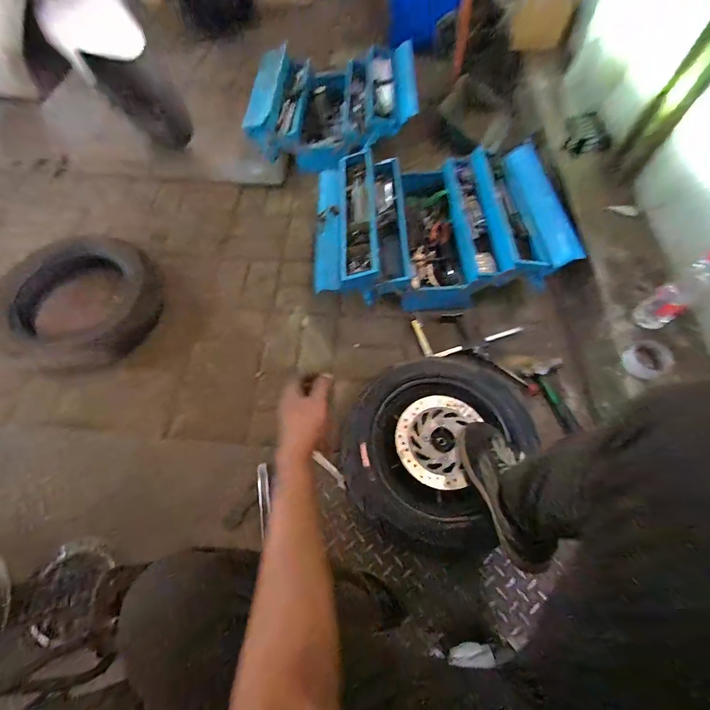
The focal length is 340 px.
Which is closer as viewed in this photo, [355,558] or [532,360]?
[355,558]

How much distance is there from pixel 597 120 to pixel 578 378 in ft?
3.137

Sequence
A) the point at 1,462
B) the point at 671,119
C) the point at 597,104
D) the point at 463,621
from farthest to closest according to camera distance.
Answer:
1. the point at 597,104
2. the point at 671,119
3. the point at 1,462
4. the point at 463,621

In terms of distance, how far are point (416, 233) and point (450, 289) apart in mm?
264

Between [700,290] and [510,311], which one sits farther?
[510,311]

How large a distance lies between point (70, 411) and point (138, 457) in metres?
0.211

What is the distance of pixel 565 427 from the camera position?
0.834 metres

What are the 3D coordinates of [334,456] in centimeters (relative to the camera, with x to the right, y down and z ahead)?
(-4.9, 24.7, 81.8)

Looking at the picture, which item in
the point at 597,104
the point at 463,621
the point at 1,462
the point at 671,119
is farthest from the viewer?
the point at 597,104

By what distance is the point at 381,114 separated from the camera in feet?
3.998

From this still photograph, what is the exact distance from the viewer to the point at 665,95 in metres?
0.937

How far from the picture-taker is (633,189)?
3.403 ft

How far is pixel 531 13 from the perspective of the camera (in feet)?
5.533

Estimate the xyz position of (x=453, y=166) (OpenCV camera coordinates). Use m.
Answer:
(0.327, -0.627, 1.118)

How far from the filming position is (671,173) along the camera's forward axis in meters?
0.899

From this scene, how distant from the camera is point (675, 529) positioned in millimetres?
359

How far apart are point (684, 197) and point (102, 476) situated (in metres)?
1.659

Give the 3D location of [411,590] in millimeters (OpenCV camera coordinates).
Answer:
(123, 510, 729)

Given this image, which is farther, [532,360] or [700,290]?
[532,360]

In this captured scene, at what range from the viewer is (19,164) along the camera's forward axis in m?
1.213

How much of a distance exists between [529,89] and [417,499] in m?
1.632

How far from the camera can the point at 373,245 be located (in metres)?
0.912

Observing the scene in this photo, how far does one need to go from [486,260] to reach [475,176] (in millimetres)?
302
